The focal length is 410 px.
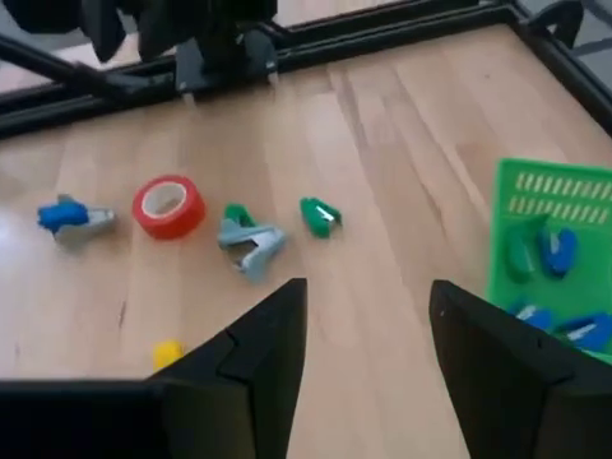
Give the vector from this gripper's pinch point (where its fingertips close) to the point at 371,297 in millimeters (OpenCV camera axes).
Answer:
(35, 37, 222)

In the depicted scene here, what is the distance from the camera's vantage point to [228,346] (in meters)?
0.070

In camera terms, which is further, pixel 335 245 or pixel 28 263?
pixel 28 263

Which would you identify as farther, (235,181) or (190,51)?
(190,51)

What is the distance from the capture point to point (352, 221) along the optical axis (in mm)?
377

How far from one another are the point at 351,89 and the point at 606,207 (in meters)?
0.293

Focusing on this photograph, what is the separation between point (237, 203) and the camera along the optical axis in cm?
41.2

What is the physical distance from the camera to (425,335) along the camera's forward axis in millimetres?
305

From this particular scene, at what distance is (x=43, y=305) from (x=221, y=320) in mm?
168

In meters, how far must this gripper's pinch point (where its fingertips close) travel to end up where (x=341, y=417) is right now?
0.207

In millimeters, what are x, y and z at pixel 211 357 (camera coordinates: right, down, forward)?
(-15, 20, 67)

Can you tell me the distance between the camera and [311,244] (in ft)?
1.213

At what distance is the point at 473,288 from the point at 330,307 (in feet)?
0.376

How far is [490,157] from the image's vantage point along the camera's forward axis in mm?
392

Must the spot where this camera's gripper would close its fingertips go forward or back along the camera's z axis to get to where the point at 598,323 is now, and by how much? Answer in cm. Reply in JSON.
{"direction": "forward", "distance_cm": 16.0}

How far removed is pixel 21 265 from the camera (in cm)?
41.2

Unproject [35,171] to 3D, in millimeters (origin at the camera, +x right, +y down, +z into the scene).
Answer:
(-308, -66, 491)

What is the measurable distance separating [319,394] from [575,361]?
255 millimetres

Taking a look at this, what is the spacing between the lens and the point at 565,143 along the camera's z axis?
38.6cm

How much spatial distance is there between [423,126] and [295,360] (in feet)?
1.275

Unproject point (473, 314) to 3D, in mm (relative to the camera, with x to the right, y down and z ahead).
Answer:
(34, 17, 80)

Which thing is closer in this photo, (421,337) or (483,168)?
(421,337)

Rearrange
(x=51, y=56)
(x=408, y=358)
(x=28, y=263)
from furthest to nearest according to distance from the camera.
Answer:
(x=51, y=56), (x=28, y=263), (x=408, y=358)

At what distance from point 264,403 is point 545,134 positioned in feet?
1.409

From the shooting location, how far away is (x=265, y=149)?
44.9cm

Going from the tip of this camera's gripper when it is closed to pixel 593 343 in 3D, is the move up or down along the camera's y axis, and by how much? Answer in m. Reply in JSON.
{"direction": "down", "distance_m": 0.058}

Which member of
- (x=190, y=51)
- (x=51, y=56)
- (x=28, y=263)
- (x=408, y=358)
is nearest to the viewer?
(x=408, y=358)
